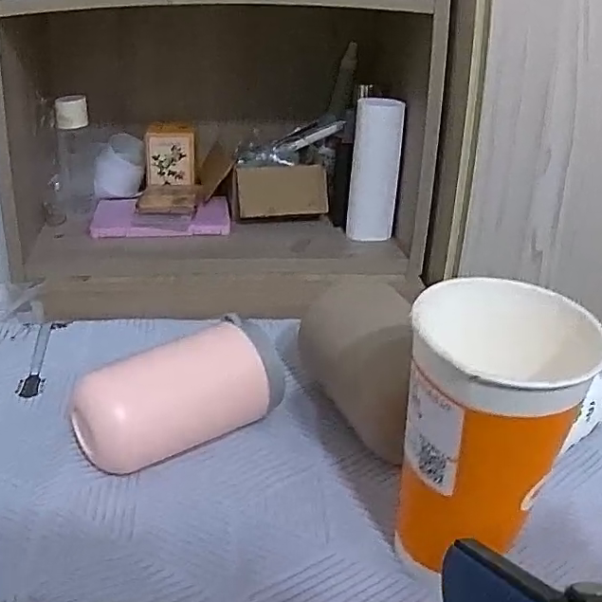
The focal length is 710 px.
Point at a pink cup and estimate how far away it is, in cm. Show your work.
Position in the image: (177, 393)
Endpoints: (74, 436), (277, 357)
Apparent size = sqrt((277 - 74)^2 + (436 - 357)^2) = 218 px
True size ≈ 12.3 cm
Depth = focal length * true size / apparent size = 710 * 12.3 / 218 = 40.1 cm
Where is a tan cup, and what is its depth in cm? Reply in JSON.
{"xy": [357, 365], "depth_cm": 38.7}
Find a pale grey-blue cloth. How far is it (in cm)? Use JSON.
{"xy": [154, 555], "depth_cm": 34.7}
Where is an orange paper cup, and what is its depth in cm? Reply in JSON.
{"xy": [481, 427], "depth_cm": 25.9}
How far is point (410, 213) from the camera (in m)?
0.811
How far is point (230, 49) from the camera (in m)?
0.926
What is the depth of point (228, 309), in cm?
82.3
